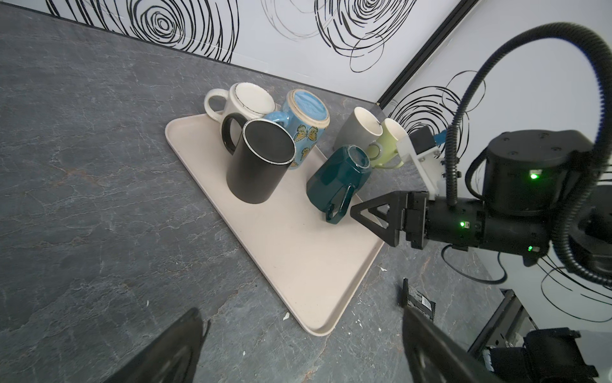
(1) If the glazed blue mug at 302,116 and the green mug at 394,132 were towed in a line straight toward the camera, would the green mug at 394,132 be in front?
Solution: no
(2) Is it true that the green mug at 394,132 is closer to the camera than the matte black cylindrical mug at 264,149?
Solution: no
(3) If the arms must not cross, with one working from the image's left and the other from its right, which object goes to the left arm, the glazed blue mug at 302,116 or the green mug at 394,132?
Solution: the glazed blue mug
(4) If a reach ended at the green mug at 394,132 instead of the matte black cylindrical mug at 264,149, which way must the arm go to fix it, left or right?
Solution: left
